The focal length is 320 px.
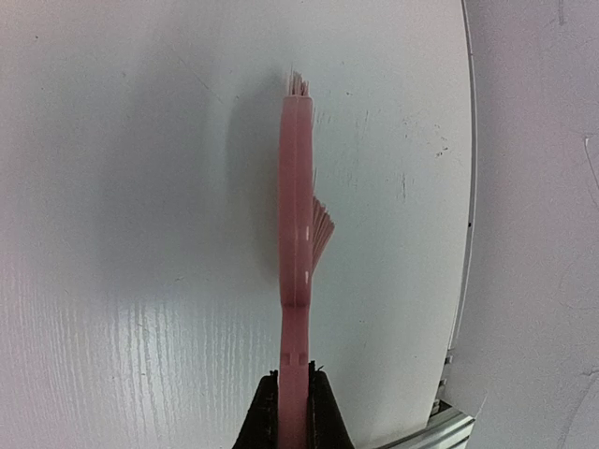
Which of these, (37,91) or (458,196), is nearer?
(37,91)

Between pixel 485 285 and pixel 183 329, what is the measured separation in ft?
0.94

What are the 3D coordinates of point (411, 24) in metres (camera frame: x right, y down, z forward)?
(0.106, -0.180, 0.238)

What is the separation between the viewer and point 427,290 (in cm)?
25.9

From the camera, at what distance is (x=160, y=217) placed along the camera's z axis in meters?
0.17

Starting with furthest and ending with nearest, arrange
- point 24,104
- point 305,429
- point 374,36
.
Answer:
point 374,36
point 24,104
point 305,429

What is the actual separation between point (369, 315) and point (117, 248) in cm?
18.0

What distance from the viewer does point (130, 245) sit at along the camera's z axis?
162 mm

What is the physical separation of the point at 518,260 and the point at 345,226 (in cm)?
18.8

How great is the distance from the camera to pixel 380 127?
22.6 cm

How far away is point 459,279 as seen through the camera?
10.94 inches

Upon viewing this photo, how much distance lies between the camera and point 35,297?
0.454 ft

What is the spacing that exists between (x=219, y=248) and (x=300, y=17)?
16.7 centimetres

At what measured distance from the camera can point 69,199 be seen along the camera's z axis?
0.478 ft

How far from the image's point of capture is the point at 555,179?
0.22 m

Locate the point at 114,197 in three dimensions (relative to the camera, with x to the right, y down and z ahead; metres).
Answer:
(-0.097, -0.015, 0.157)

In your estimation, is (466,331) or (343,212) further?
(466,331)

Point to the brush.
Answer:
[297, 233]
